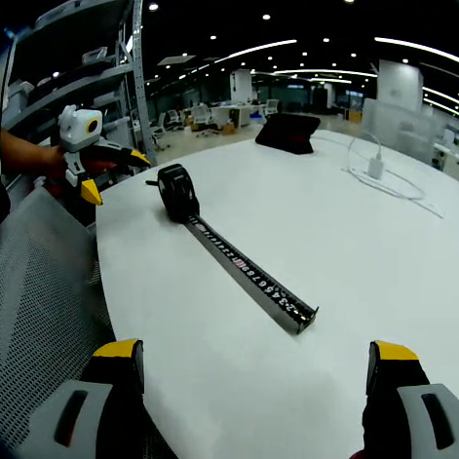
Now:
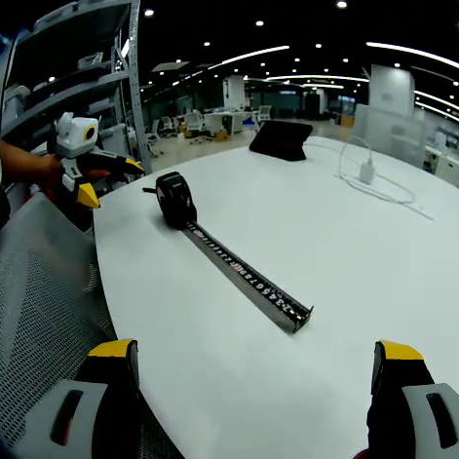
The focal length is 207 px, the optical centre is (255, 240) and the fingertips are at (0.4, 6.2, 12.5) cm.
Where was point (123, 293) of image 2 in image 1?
[125, 289]
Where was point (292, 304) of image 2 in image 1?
[296, 304]
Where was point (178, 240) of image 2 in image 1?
[180, 234]
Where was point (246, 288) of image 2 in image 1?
[248, 286]
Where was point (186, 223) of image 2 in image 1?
[188, 217]
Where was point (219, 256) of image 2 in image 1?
[221, 251]
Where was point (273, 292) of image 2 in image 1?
[276, 291]
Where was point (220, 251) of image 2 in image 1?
[222, 246]
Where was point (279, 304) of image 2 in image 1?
[282, 303]
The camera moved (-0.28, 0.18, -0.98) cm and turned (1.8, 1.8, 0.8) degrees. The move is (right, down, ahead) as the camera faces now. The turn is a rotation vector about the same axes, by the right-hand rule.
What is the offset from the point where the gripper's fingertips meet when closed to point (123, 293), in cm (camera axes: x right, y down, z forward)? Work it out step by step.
In image 1: (125, 289)
Lens distortion: too large to triangulate
Estimated depth ≈ 21.2 cm
Right of the camera ≈ -16.4 cm
Down from the camera ≈ 6.6 cm
From the fingertips = (right, down, depth) − fingertips = (-16.4, 6.6, 21.2) − (0.4, 6.2, 12.5) = (-16.8, 0.4, 8.7) cm
Is that point where the fingertips would close? no
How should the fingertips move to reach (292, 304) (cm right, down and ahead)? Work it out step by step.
In image 1: (296, 304)
Lens distortion: small
Corrected for the turn = (296, 304) rotated by (-1.8, -1.8, -0.8) degrees = (291, 310)
Parallax in y = 310 − 304 = 6 px, too small to triangulate
Estimated depth ≈ 18.9 cm
Right of the camera ≈ 3.5 cm
Down from the camera ≈ 6.1 cm
From the fingertips = (right, down, depth) − fingertips = (3.5, 6.1, 18.9) − (0.4, 6.2, 12.5) = (3.1, -0.1, 6.4) cm
Is that point where the fingertips would close? no
